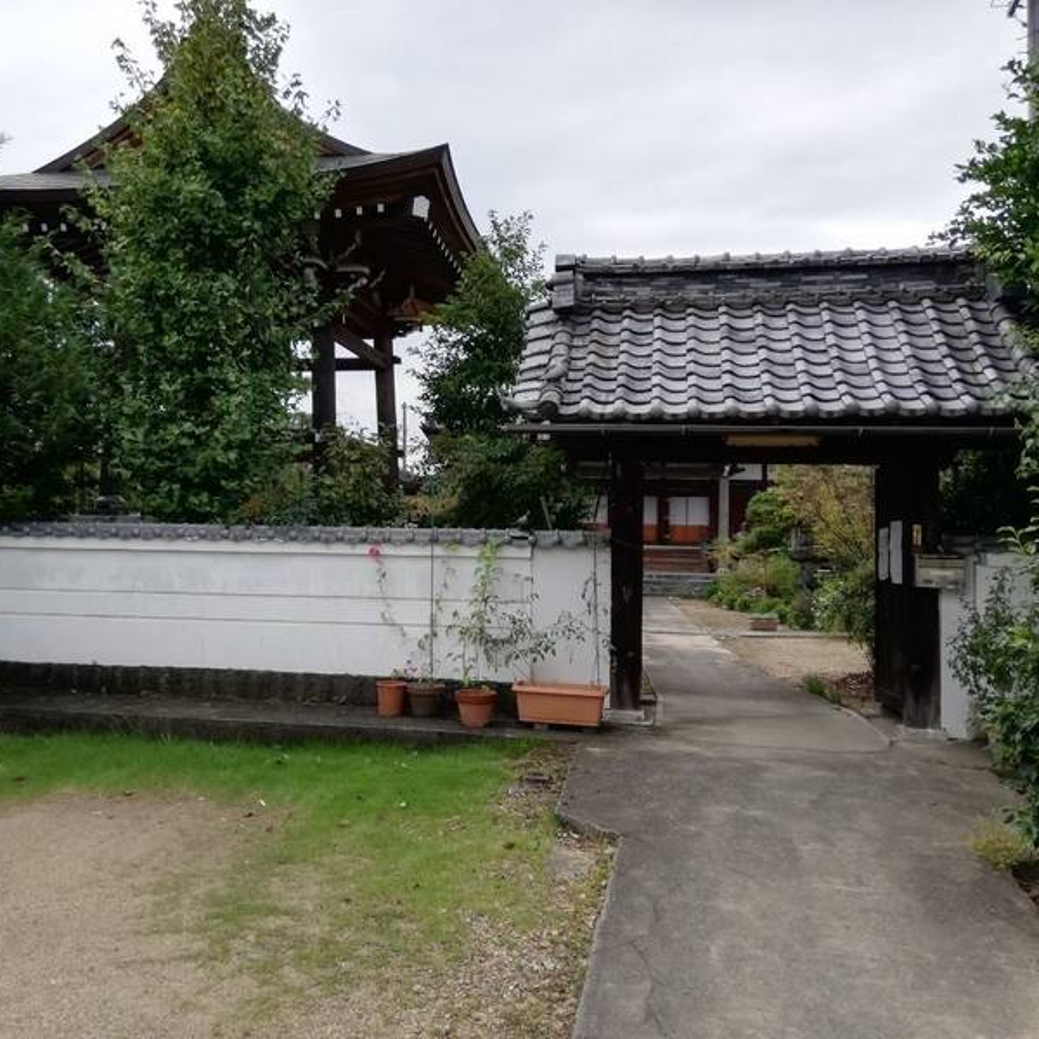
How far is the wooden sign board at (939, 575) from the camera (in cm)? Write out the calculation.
Endpoints: (914, 572), (965, 572)
Physical size ≈ 33.8 cm
Size in the image = 965 − 914 = 51 px
Focal length ≈ 960 px
Depth = focal length × physical size ÷ size in the image = 960 × 33.8 ÷ 51 = 636.2 cm
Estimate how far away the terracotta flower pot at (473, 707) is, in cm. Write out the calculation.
Endpoints: (475, 686), (475, 728)
Physical size ≈ 29.1 cm
Size in the image = 728 − 686 = 42 px
Depth = focal length × physical size ÷ size in the image = 960 × 29.1 ÷ 42 = 665.1 cm
